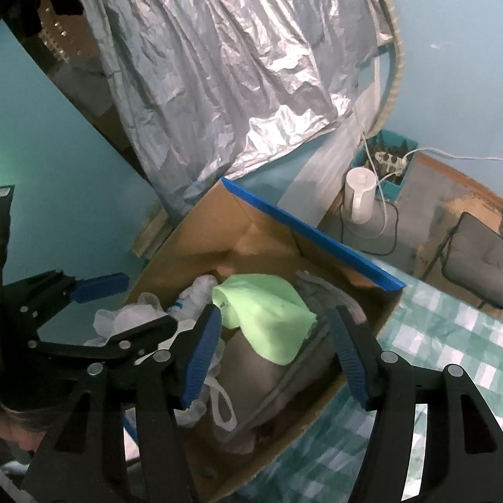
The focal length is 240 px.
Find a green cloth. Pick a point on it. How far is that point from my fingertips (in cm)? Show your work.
Where the fingertips would meet: at (277, 316), depth ≈ 12.9 cm
Green cloth: at (266, 313), depth ≈ 19.6 cm
Forward = object depth - fingertip depth = 19.6 - 12.9 = 6.7 cm
Right of the fingertips ≈ -0.9 cm
Down from the fingertips ≈ 1.7 cm
Straight-line distance = sqrt(forward^2 + right^2 + down^2) = sqrt(6.7^2 + (-0.9)^2 + 1.7^2) = 7.0 cm
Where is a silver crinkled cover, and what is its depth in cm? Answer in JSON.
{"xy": [239, 85], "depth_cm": 31.9}
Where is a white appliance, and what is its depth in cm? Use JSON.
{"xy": [361, 197], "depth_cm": 84.3}
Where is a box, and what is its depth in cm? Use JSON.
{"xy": [192, 228], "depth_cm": 26.9}
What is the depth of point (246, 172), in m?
0.423
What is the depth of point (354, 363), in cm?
8.1
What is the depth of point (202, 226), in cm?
27.9
